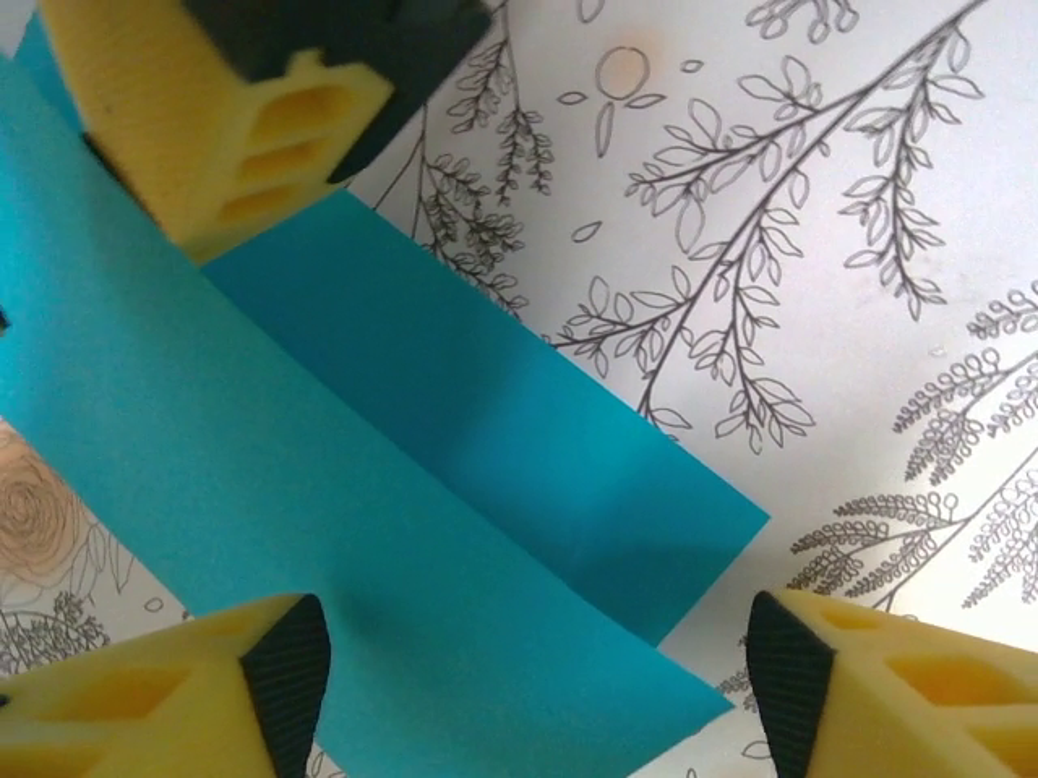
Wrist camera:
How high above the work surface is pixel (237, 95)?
6.8 centimeters
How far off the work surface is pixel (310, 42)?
7.0 centimeters
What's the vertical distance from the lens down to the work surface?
11.3 centimeters
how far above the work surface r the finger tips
2.5 centimeters
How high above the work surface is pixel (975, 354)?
0.0 centimeters
